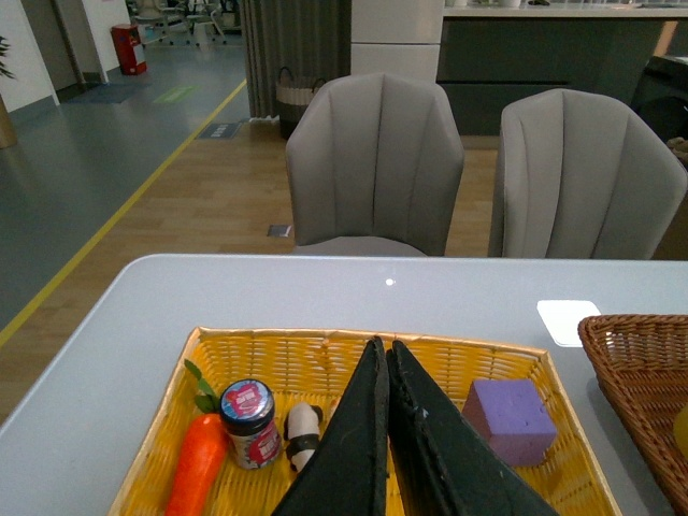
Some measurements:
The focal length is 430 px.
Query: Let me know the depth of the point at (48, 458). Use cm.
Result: 42.5 cm
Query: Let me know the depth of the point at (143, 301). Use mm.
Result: 639 mm
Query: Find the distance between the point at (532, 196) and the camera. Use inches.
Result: 36.3 in
